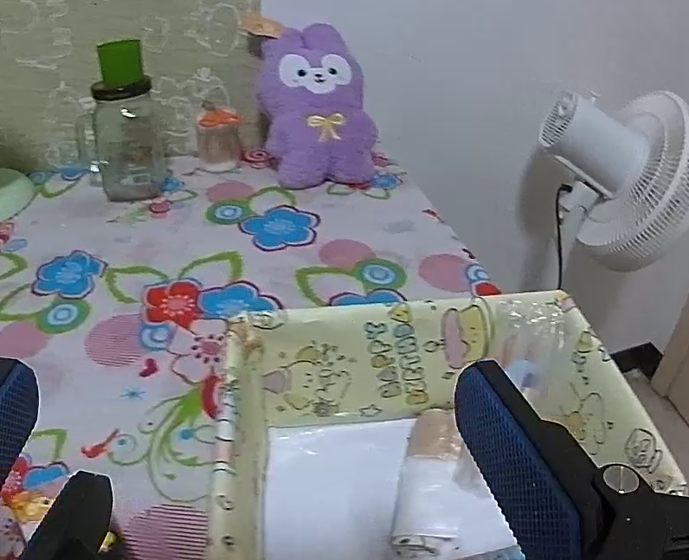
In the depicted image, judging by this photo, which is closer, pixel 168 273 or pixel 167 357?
pixel 167 357

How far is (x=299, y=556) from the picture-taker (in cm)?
25.6

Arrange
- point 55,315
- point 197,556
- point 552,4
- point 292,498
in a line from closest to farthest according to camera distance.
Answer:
1. point 197,556
2. point 292,498
3. point 55,315
4. point 552,4

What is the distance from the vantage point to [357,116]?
2.063ft

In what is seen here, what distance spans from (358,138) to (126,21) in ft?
1.128

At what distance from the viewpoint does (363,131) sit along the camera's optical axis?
63.2 cm

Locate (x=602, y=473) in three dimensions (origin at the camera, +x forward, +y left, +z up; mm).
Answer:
(79, -45, -33)

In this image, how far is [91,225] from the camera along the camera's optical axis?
1.783 feet

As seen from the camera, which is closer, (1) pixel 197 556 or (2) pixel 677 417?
(1) pixel 197 556

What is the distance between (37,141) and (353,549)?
0.678 m

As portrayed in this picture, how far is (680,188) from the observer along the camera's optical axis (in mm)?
613

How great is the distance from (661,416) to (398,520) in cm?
131.6

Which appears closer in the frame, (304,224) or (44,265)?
(44,265)

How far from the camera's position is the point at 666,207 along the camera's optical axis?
62.6 centimetres

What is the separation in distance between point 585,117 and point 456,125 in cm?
21.3

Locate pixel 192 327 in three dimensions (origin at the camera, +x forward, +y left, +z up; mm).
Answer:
(412, 120, -39)

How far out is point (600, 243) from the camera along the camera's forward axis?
0.736 meters

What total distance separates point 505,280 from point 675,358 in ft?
2.198

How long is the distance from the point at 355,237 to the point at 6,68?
0.527 metres

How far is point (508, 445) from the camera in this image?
0.095 m

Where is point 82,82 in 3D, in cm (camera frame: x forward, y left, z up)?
(62.5, 35.1, 26.6)

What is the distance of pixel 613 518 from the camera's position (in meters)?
0.069

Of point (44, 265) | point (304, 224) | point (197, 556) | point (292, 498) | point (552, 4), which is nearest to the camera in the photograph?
point (197, 556)
